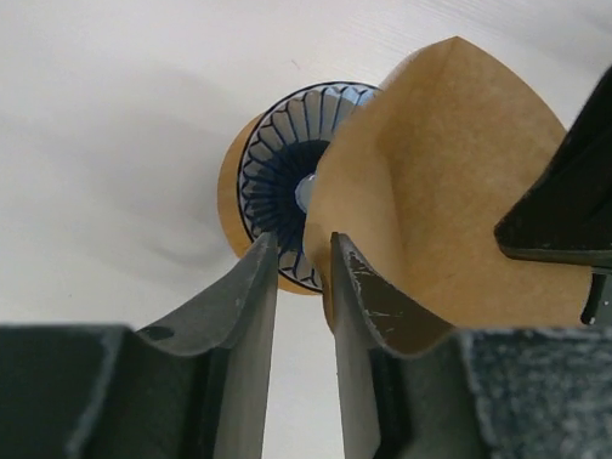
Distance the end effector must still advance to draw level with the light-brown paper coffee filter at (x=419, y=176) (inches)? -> 1.4
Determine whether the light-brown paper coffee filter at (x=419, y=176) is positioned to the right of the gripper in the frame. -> yes
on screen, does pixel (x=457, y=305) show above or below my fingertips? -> below
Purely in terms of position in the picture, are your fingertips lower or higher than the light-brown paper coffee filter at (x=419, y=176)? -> lower
